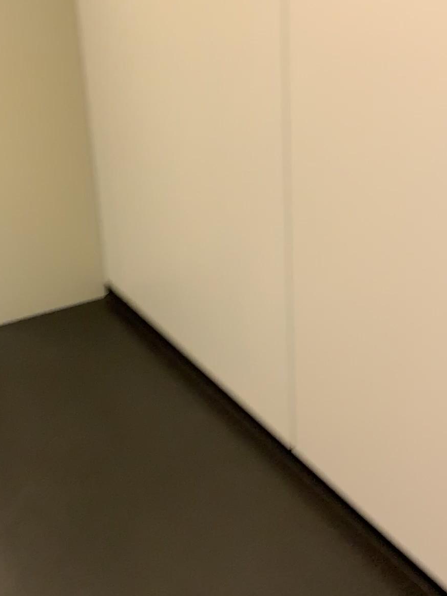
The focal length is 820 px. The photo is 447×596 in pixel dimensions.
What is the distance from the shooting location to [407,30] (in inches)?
58.5

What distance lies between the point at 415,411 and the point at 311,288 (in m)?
0.40

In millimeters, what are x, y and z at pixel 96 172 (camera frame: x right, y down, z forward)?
(-495, -485, 3137)

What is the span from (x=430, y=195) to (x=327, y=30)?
1.41ft

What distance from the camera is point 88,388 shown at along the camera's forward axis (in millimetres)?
2740

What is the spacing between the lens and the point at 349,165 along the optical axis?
175cm

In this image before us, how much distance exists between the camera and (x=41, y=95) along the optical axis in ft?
9.68

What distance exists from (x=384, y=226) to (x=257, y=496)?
2.90ft

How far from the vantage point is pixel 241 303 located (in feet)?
7.80

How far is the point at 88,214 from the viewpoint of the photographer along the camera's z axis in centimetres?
325

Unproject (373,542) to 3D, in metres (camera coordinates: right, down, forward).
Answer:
(0.36, 0.59, 2.06)

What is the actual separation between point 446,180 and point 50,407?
1.59 meters

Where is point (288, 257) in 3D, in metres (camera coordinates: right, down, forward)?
(0.16, -0.10, 2.08)

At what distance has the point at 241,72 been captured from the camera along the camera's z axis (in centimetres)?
204

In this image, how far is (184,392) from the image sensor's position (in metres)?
2.72

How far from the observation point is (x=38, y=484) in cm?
229

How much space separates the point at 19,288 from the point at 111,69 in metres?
0.96

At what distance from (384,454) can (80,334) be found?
1.49 metres
